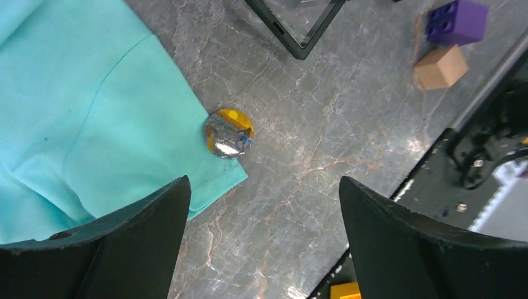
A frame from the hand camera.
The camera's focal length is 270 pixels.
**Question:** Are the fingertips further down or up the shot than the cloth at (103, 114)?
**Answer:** down

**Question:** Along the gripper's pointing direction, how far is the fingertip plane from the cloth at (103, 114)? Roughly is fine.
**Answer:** about 67 mm

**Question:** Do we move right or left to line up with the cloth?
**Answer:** left

